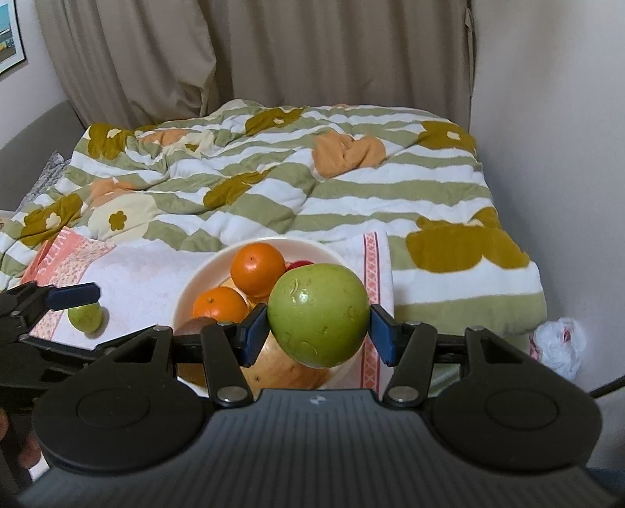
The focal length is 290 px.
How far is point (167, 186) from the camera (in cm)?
86.7
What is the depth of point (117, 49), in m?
0.953
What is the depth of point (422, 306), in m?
0.426
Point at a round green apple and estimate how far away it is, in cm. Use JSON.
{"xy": [317, 307], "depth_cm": 11.9}
